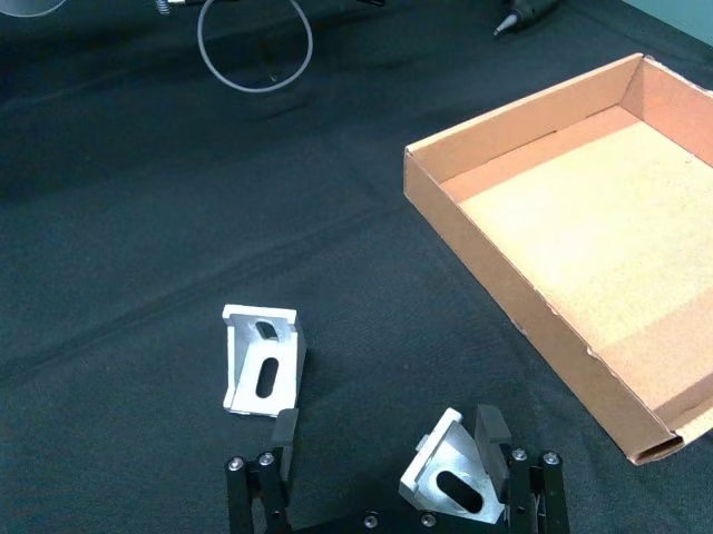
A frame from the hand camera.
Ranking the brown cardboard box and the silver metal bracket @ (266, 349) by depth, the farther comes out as the brown cardboard box.
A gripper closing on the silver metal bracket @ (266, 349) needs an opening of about 37 millimeters.
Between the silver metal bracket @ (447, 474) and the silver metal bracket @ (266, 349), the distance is 106 millimeters.
